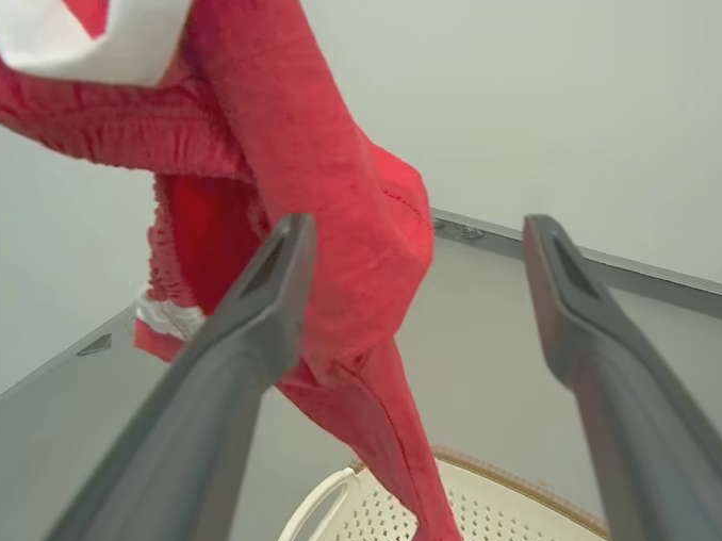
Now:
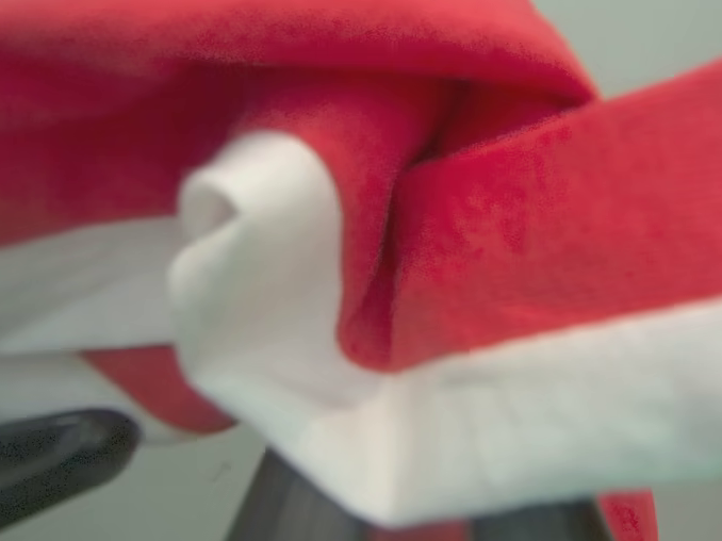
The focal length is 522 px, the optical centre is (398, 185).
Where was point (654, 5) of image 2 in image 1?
[479, 22]
